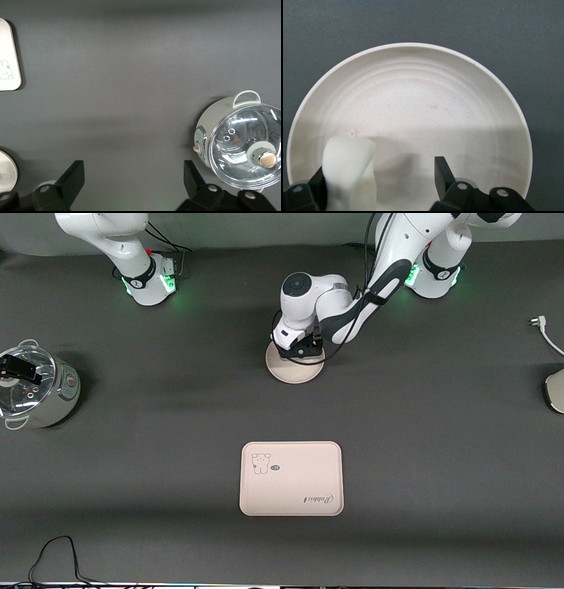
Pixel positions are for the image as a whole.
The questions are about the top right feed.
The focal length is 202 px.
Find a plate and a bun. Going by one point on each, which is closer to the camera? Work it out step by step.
Plate: at (439, 105), depth ≈ 17.9 cm
Bun: at (349, 175), depth ≈ 12.7 cm
Compare the depths: 12.7 < 17.9
Closer: bun
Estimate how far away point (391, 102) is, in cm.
18.0
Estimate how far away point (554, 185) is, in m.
0.191
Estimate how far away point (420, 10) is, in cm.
17.3
